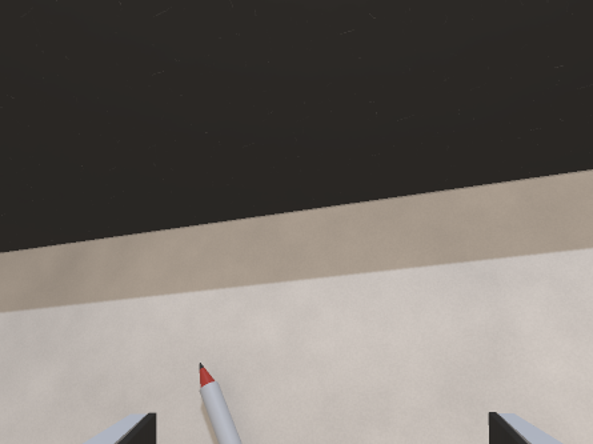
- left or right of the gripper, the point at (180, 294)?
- Left.
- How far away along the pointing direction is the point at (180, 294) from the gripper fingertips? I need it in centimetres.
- 7.7 cm.
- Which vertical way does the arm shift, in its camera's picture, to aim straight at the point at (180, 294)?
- Up.
